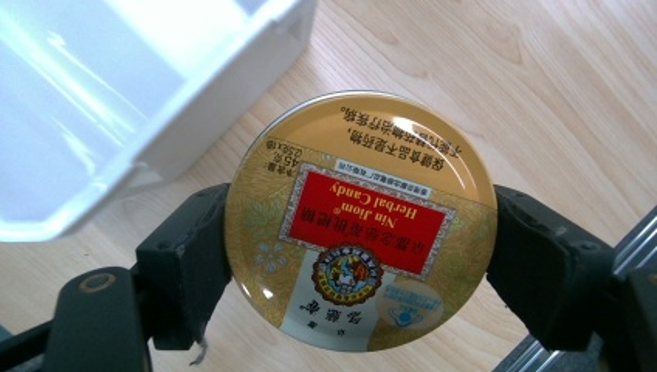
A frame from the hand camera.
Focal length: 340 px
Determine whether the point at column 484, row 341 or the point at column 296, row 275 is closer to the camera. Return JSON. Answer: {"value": "point at column 296, row 275"}
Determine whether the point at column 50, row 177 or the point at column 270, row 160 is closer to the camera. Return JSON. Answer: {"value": "point at column 270, row 160"}
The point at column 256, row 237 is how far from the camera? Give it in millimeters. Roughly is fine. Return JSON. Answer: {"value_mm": 74}
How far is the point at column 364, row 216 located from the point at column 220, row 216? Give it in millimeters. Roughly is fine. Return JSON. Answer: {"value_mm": 33}
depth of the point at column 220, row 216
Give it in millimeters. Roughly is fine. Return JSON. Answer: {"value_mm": 78}
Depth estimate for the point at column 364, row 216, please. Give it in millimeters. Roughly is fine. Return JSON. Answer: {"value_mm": 72}
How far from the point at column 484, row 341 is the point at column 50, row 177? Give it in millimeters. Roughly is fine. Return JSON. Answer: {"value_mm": 349}
